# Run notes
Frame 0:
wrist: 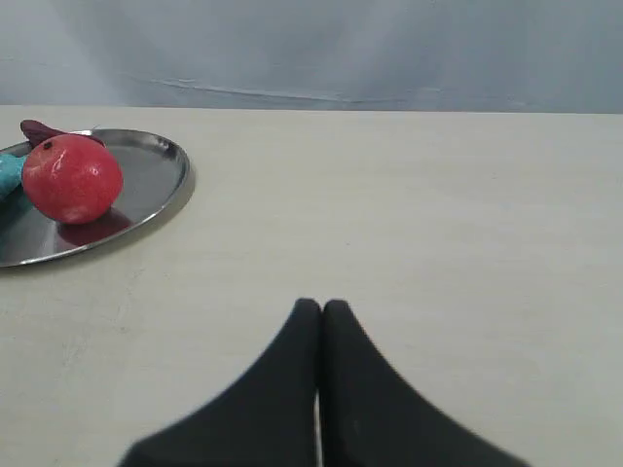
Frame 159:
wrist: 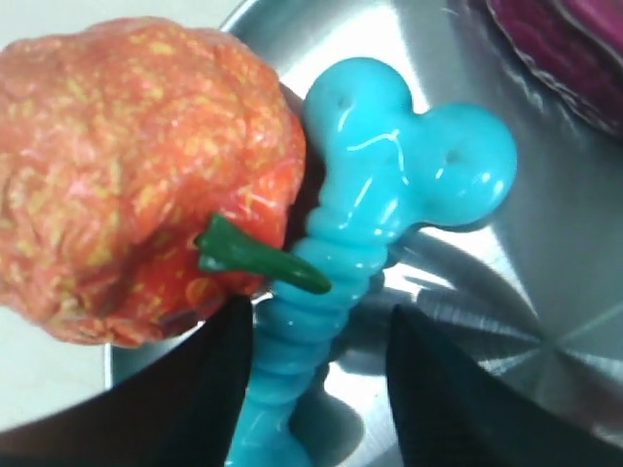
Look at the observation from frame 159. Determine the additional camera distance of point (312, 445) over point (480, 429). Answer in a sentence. The difference in camera distance, point (312, 445) minus point (480, 429), is 0.078 m.
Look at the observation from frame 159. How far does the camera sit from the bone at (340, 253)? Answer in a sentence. Relative to the camera, the bone at (340, 253) sits at a depth of 0.113 m.
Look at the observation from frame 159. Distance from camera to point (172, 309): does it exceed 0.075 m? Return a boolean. True
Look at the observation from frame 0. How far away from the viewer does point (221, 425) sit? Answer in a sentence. Relative to the camera, point (221, 425) sits at a depth of 0.063 m.
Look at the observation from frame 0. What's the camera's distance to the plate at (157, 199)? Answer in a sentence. The depth at the plate at (157, 199) is 0.489 m.
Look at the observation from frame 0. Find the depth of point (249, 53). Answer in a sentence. The depth at point (249, 53) is 0.914 m.
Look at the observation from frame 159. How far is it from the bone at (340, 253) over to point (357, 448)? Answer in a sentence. A straight line from the bone at (340, 253) to point (357, 448) would be 0.066 m long.
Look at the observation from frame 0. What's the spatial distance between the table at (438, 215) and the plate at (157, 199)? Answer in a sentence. Measured in 3D, the distance from the table at (438, 215) to the plate at (157, 199) is 0.279 m.
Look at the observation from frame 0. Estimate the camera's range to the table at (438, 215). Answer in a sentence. Relative to the camera, the table at (438, 215) sits at a depth of 0.449 m.
